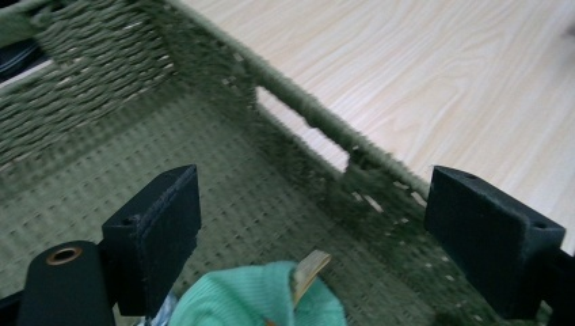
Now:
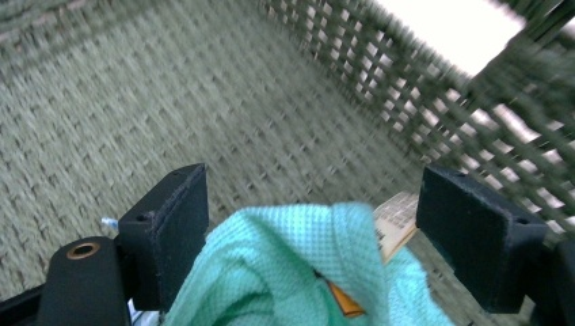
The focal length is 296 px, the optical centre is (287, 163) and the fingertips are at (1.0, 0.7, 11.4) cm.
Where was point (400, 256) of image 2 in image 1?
[324, 296]
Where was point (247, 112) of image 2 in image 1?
[213, 196]
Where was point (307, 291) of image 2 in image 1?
out of view
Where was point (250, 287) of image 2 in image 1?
out of view
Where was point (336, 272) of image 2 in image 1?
[267, 311]
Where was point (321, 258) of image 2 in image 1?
[258, 302]
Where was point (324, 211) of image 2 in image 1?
[259, 269]
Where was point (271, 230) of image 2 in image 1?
[227, 286]
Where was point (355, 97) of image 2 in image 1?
[291, 178]
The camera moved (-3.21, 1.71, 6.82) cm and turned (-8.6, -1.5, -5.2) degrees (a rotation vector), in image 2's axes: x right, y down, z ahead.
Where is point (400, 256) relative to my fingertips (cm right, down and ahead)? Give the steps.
Same point in image 1: (324, 296)
Lens distortion: small
With the camera's turn undone = (324, 296) rotated by (8.6, 1.5, 5.2) degrees = (320, 249)
Parallax in x = 320 − 400 = -80 px
Pixels from centre = 320 − 287 = 33 px
Depth = (focal length × move right − pixels from centre × move ahead) ÷ parallax = (296 × (-3.21) − 33 × 6.82) ÷ (-80) = (-950.16 − 225.06) ÷ (-80) = -1175.22 ÷ (-80) = 14.7 cm
Right of the camera = (x − centre x) × depth ÷ focal length = (400 − 287) × 14.7 ÷ 296 = 5.6 cm
Down from the camera = (y − centre y) × depth ÷ focal length = (256 − 163) × 14.7 ÷ 296 = 4.6 cm
Offset = (right, down, depth) − fingertips = (5.6, 4.6, 14.7) − (1.0, 0.7, 11.4) = (4.6, 3.9, 3.3) cm
Between the fingers? no
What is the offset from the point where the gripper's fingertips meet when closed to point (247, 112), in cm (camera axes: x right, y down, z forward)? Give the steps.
Same point in image 1: (213, 196)
Lens distortion: small
With the camera's turn undone = (213, 196) rotated by (8.6, 1.5, 5.2) degrees = (221, 145)
Parallax in y = 145 − 112 = 33 px
Pixels from centre = 145 − 163 = -18 px
Depth = (focal length × move down − pixels from centre × move ahead) ÷ parallax = (296 × 1.71 − (-18) × 6.82) ÷ 33 = (506.16 − (-122.76)) ÷ 33 = 628.92 ÷ 33 = 19.1 cm
Right of the camera = (x − centre x) × depth ÷ focal length = (247 − 287) × 19.1 ÷ 296 = -2.6 cm
Down from the camera = (y − centre y) × depth ÷ focal length = (112 − 163) × 19.1 ÷ 296 = -3.3 cm
Offset = (right, down, depth) − fingertips = (-2.6, -3.3, 19.1) − (1.0, 0.7, 11.4) = (-3.6, -4.0, 7.7) cm
Between the fingers? no
